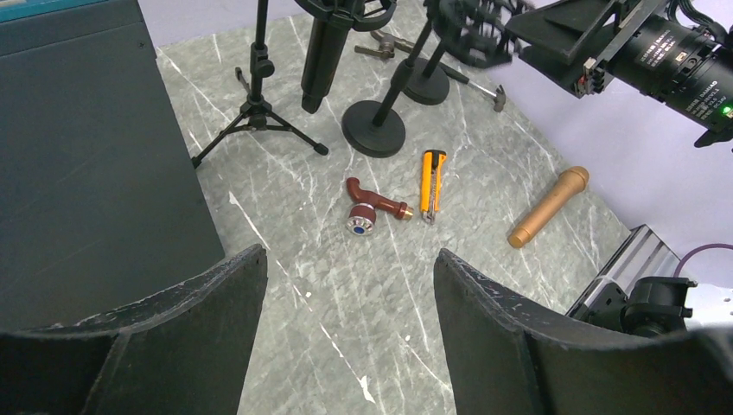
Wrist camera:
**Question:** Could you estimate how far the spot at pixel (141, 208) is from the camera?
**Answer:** Approximately 317 millimetres

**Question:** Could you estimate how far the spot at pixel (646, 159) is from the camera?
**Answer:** Approximately 680 millimetres

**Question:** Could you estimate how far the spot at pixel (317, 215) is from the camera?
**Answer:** Approximately 528 millimetres

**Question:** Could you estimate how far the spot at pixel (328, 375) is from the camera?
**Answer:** Approximately 441 millimetres

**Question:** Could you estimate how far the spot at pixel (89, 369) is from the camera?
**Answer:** Approximately 53 millimetres

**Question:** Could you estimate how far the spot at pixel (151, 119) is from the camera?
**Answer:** Approximately 282 millimetres

